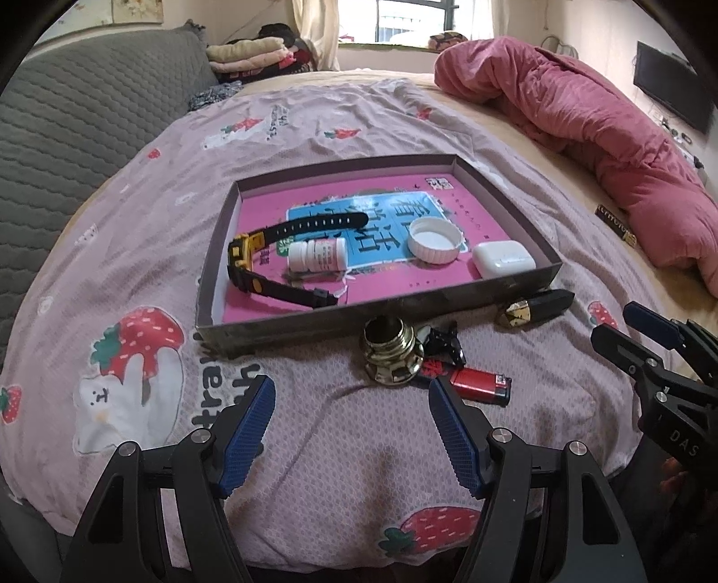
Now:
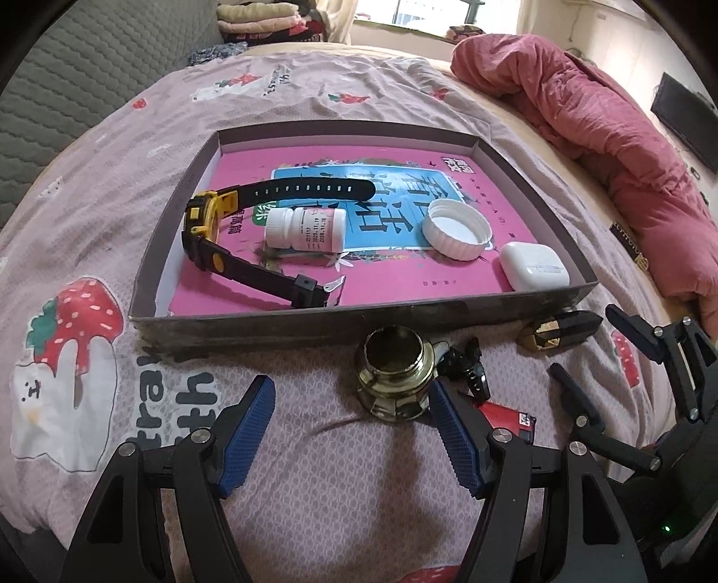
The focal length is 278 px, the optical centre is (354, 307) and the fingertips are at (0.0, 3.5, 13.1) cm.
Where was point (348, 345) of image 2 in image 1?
[356, 335]
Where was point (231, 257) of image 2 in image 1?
[266, 281]
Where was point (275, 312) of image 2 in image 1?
[299, 313]
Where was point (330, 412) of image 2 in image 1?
[345, 382]
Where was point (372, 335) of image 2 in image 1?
[369, 322]
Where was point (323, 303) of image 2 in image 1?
[334, 305]
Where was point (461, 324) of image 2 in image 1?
[442, 312]
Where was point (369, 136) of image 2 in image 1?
[362, 170]
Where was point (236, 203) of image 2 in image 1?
[263, 241]
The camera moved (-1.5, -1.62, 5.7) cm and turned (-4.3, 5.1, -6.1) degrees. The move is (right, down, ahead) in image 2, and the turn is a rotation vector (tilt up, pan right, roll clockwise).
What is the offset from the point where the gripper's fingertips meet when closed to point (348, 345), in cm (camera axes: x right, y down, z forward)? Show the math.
Match in image 1: (356, 335)
Lens distortion: small
With the camera's turn undone = (356, 335) rotated by (4.3, -5.1, 6.1) degrees = (329, 313)
Shift in y = 313 - 345 = -32 px
Pixels from centre = 313 - 307 = 6 px
Depth = (focal length × move down - pixels from centre × move ahead) / shift = (278 × (-1.62) - 6 × 5.7) / (-32) = (-450.36 - 34.2) / (-32) = -484.56 / (-32) = 15.1 cm
Right of the camera = (x - centre x) × depth / focal length = (348 - 354) × 15.1 / 278 = -0.3 cm
Down from the camera = (y - centre y) × depth / focal length = (345 - 307) × 15.1 / 278 = 2.1 cm
Offset = (right, down, depth) - fingertips = (-0.3, 2.1, 15.1) - (0.0, 3.5, 13.1) = (-0.3, -1.4, 2.0) cm
Between the fingers? no
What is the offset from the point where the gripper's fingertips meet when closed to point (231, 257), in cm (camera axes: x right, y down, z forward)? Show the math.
Match in image 1: (266, 281)
Lens distortion: too large to triangulate
Estimated depth ≈ 13.1 cm
Right of the camera ≈ -6.3 cm
Down from the camera ≈ -2.6 cm
Offset = (right, down, depth) - fingertips = (-6.3, -2.6, 13.1) - (0.0, 3.5, 13.1) = (-6.3, -6.1, 0.0) cm
Between the fingers? no
